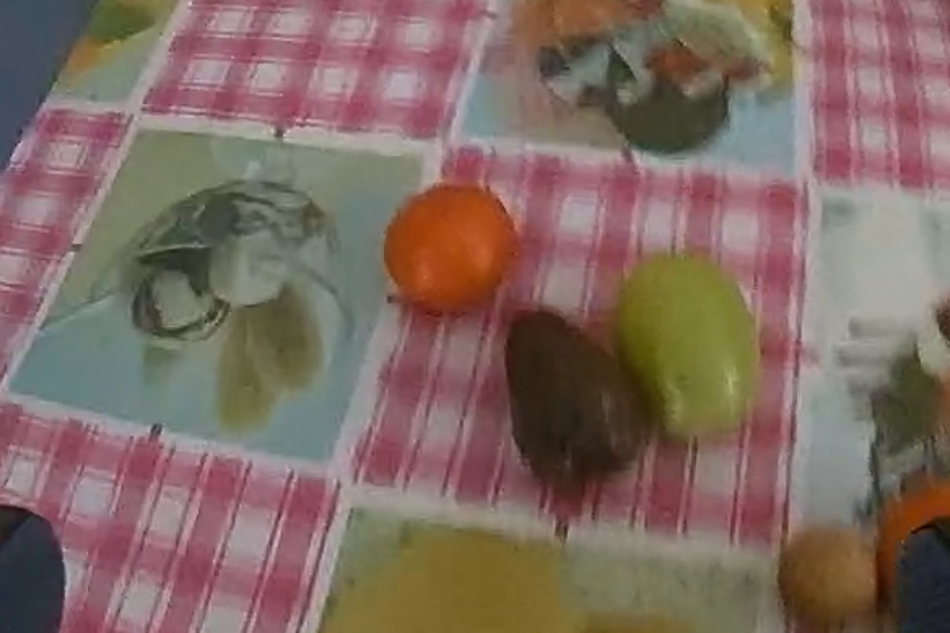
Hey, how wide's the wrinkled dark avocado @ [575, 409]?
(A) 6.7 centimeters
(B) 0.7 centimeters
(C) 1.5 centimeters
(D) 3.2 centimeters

(D)

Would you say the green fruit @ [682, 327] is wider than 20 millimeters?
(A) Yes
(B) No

(A)

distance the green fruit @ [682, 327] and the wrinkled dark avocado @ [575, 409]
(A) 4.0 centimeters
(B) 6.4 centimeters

(A)

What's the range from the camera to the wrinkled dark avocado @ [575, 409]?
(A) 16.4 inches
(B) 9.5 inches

(B)

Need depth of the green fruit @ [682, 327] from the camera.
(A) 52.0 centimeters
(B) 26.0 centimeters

(B)

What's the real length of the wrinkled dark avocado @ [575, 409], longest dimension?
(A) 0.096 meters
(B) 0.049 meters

(B)

